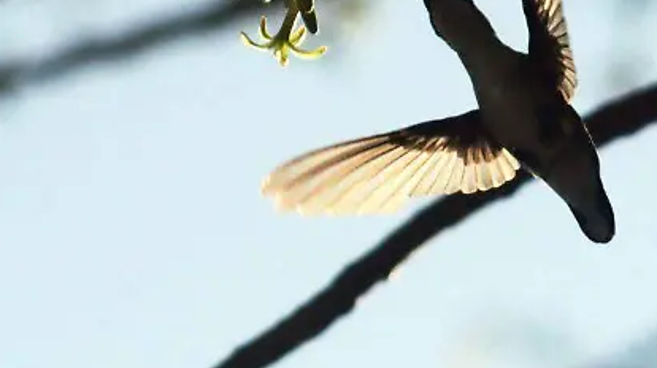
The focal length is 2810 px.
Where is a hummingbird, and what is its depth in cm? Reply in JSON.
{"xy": [495, 118], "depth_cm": 71.8}
